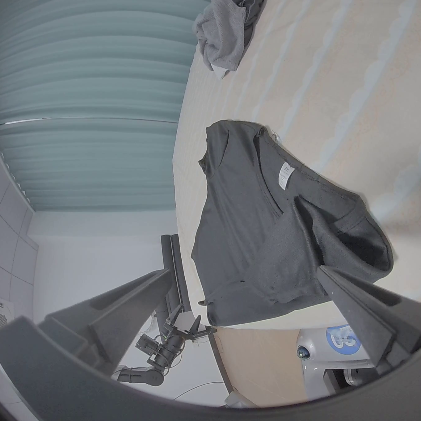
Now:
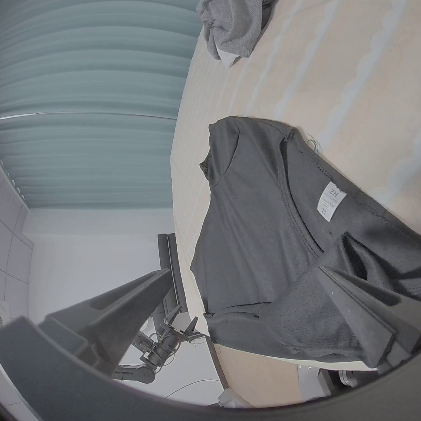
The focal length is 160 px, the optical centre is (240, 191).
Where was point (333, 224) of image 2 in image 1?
[288, 192]
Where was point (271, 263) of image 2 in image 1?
[252, 231]
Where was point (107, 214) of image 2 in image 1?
[111, 216]
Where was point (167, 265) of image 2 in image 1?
[170, 265]
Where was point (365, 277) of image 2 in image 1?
[310, 226]
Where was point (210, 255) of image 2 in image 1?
[208, 240]
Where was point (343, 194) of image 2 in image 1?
[292, 169]
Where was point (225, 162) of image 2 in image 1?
[218, 158]
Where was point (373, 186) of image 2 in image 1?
[311, 161]
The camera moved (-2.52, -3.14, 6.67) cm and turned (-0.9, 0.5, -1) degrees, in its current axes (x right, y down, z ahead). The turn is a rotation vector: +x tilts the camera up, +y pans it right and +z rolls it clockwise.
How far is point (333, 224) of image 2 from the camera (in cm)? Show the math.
Same point in image 1: (288, 192)
Lens distortion: too large to triangulate
Estimated depth ≈ 13.2 cm
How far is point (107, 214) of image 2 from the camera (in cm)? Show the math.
Same point in image 1: (111, 216)
Lens distortion: too large to triangulate
Estimated depth ≈ 196.0 cm
